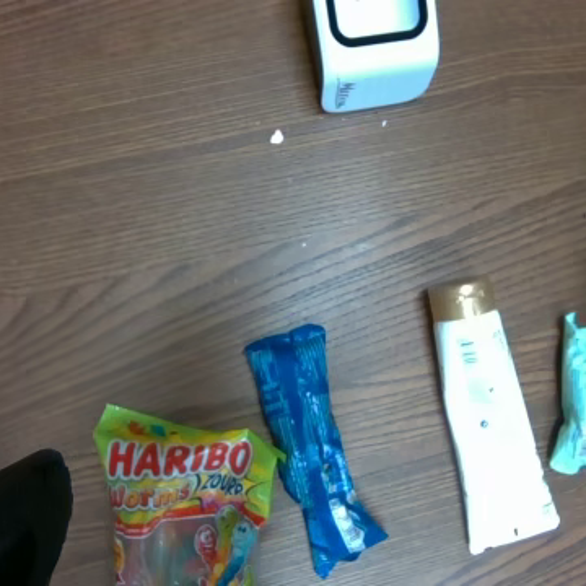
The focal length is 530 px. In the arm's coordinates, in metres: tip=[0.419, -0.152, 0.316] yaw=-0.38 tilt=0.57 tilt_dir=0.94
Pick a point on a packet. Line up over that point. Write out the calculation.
Packet: at (188, 474)
Where the gripper would land: (275, 378)
Offset right in the image ~ -0.059 m
Offset up in the image ~ -0.065 m
Image right, in the arm's axes = (cos(yaw), sin(yaw)) = (cos(-0.38), sin(-0.38)) = (0.929, -0.371)
Image up, in the arm's axes = (-sin(yaw), cos(yaw)) = (0.371, 0.929)
Move = offset right * image right + offset up * image up = -0.059 * (0.929, -0.371) + (-0.065) * (0.371, 0.929) = (-0.079, -0.038) m
New position = tip + move = (0.419, -0.152) + (-0.079, -0.038) = (0.340, -0.190) m
Distance to move = sqrt((-0.079)**2 + (-0.038)**2) = 0.088 m
Lined up already (within 0.02 m)? 0.088 >= 0.02, so no
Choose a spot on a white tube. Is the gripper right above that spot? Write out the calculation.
White tube: at (510, 507)
Where the gripper would land: (275, 378)
Offset right in the image ~ 0.185 m
Offset up in the image ~ -0.102 m
Image right, in the arm's axes = (cos(yaw), sin(yaw)) = (cos(-0.38), sin(-0.38)) = (0.929, -0.371)
Image up, in the arm's axes = (-sin(yaw), cos(yaw)) = (0.371, 0.929)
Move = offset right * image right + offset up * image up = 0.185 * (0.929, -0.371) + (-0.102) * (0.371, 0.929) = (0.134, -0.163) m
New position = tip + move = (0.419, -0.152) + (0.134, -0.163) = (0.553, -0.315) m
Distance to move = sqrt(0.134**2 + (-0.163)**2) = 0.211 m
Lined up (within 0.02 m)? 0.211 >= 0.02, so no
